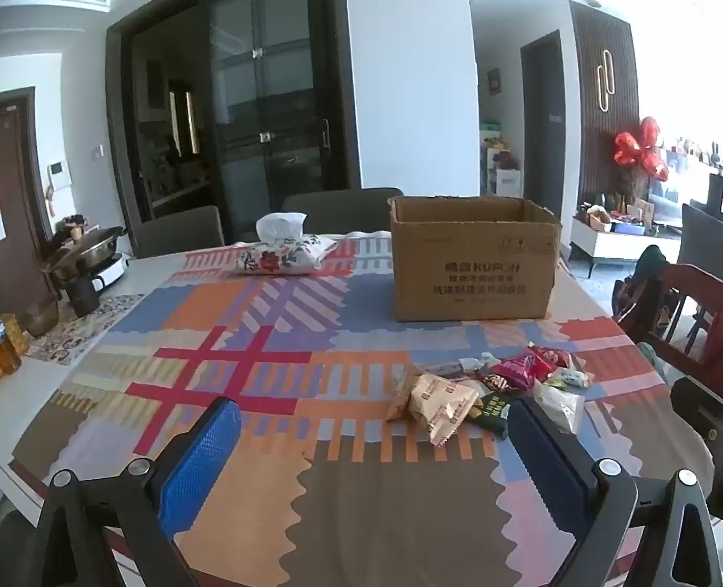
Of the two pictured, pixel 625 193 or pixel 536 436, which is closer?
pixel 536 436

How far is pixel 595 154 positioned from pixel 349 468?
9.330 feet

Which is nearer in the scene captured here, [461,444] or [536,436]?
[536,436]

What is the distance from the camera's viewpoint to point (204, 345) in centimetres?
45.6

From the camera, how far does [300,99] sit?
1453 millimetres

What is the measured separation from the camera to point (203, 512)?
0.706 ft

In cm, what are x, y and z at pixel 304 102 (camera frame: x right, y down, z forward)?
(-30.1, -99.8, 145.9)

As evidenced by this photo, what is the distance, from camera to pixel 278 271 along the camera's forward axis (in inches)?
25.44

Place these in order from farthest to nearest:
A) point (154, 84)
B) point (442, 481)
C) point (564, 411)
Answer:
point (154, 84) → point (564, 411) → point (442, 481)

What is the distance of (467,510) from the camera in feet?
0.685

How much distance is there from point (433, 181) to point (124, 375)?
150.7cm

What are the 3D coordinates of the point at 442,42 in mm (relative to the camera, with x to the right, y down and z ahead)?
(372, -1220, 1179)

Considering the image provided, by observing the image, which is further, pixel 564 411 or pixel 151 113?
pixel 151 113

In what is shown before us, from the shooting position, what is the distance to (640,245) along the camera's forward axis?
1849 mm

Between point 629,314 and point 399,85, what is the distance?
4.485 ft

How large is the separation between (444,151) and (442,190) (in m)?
0.202

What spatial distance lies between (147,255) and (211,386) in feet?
3.018

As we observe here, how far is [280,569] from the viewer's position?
0.173 meters

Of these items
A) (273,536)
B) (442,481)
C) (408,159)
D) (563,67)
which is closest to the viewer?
(273,536)

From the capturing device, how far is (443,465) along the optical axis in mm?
253

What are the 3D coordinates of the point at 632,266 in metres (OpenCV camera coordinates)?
(2.281, -0.256, 2.024)

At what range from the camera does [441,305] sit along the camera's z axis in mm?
443

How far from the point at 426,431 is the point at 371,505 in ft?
0.311
